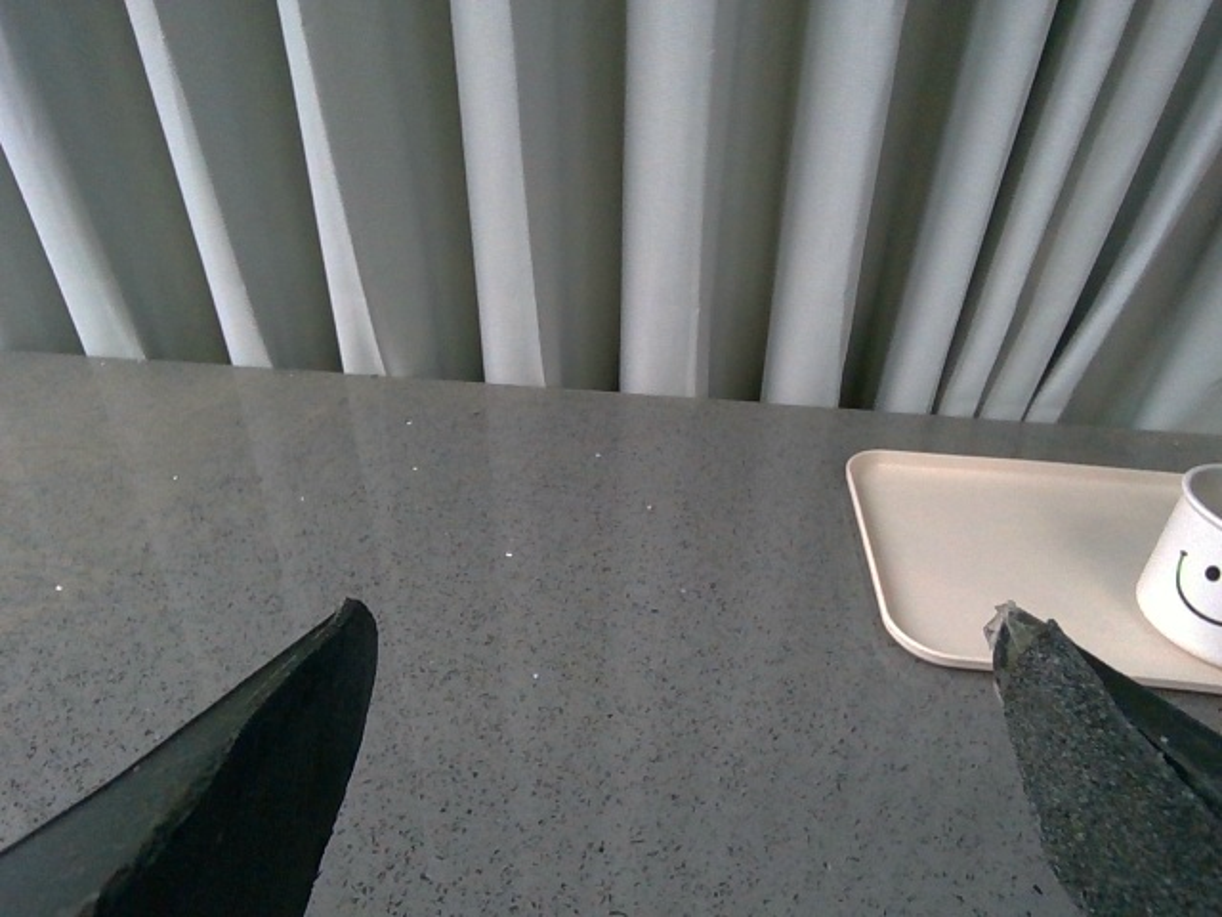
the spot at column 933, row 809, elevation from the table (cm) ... 0.0
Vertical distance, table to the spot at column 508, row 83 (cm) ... 25.8
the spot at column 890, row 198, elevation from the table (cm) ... 17.7
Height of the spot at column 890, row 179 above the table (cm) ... 19.3
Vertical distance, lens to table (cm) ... 30.9
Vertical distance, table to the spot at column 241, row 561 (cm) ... 0.0
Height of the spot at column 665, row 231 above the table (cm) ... 15.2
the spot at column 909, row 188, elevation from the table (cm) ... 18.6
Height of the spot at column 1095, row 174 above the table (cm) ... 21.0
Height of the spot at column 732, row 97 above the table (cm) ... 25.0
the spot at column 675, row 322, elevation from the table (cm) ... 7.3
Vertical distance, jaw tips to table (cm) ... 23.7
